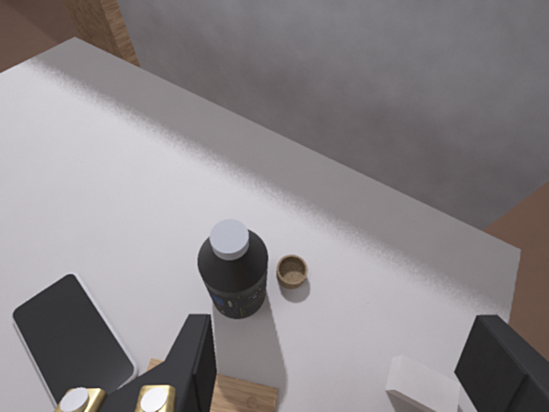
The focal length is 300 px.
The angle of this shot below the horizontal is 57 deg.
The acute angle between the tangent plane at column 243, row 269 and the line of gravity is 34 deg.
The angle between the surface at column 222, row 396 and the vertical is 90 deg.
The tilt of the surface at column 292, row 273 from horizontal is 0 deg.
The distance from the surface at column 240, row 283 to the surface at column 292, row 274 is 5 inches.
